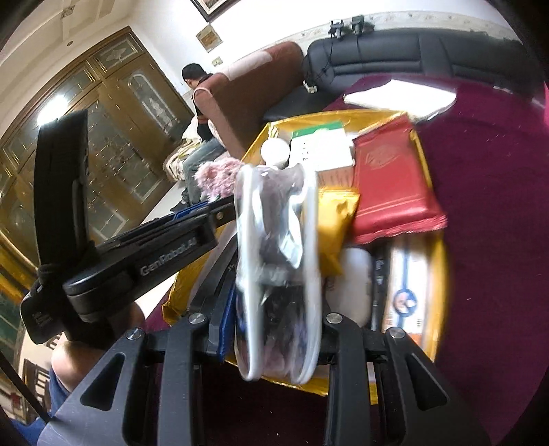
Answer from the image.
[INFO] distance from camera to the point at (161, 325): 8.1 inches.
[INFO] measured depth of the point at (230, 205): 5.8 inches.
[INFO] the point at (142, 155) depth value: 91.4 inches.
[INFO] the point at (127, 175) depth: 88.3 inches.
